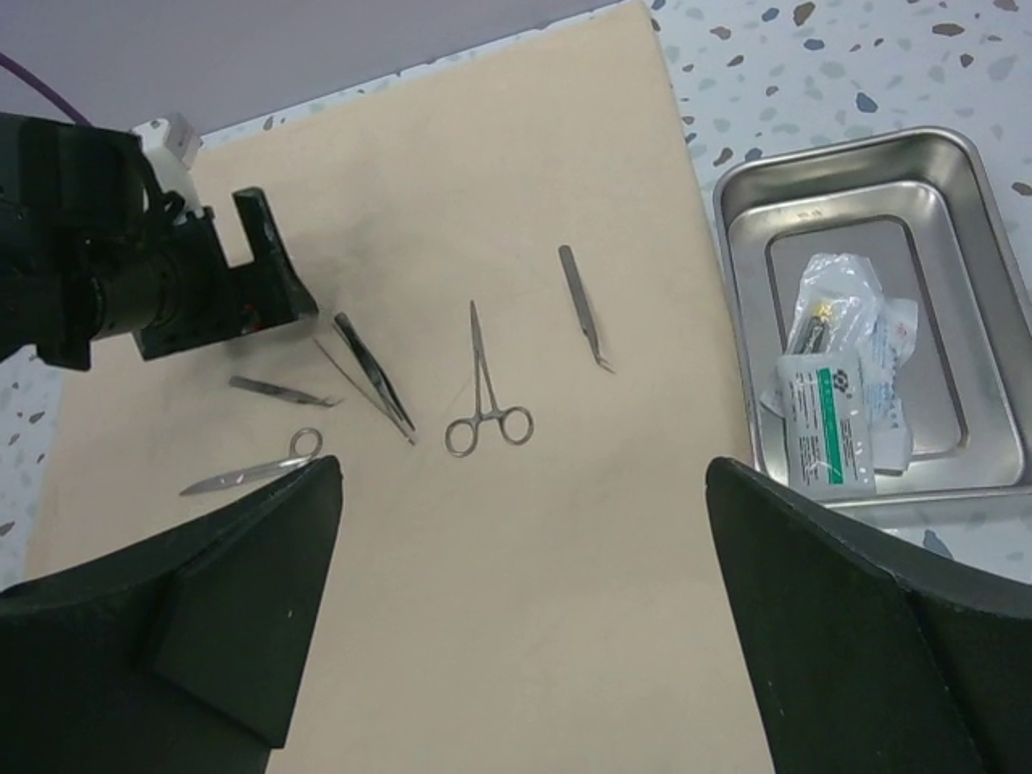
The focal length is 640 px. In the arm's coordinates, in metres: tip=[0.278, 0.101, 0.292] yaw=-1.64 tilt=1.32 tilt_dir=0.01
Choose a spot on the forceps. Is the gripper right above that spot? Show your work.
Forceps: at (484, 387)
Where the gripper would land: (664, 602)
Gap right in the picture ~ -0.117 m
Gap up in the picture ~ 0.157 m
Picture right, in the arm's axes = (cos(yaw), sin(yaw)) = (cos(-1.64), sin(-1.64)) = (-0.069, -0.998)
Picture up, in the arm's axes = (-sin(yaw), cos(yaw)) = (0.998, -0.069)
Move = gap right * picture right + gap up * picture up = -0.117 * (-0.069, -0.998) + 0.157 * (0.998, -0.069) = (0.165, 0.106) m
New position = tip + move = (0.278, 0.101) + (0.165, 0.106) = (0.443, 0.207) m
Length of the move = sqrt(0.165**2 + 0.106**2) = 0.196 m
Lined up (within 0.02 m)? 0.196 >= 0.02, so no
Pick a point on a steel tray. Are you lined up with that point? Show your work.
Steel tray: at (968, 242)
Where the gripper would land: (664, 602)
Gap right in the picture ~ 0.214 m
Gap up in the picture ~ 0.210 m
Picture right, in the arm's axes = (cos(yaw), sin(yaw)) = (cos(-1.64), sin(-1.64)) = (-0.069, -0.998)
Picture up, in the arm's axes = (-sin(yaw), cos(yaw)) = (0.998, -0.069)
Move = gap right * picture right + gap up * picture up = 0.214 * (-0.069, -0.998) + 0.210 * (0.998, -0.069) = (0.195, -0.228) m
New position = tip + move = (0.278, 0.101) + (0.195, -0.228) = (0.473, -0.127) m
Length of the move = sqrt(0.195**2 + (-0.228)**2) = 0.300 m
Lined up (within 0.02 m)? 0.300 >= 0.02, so no
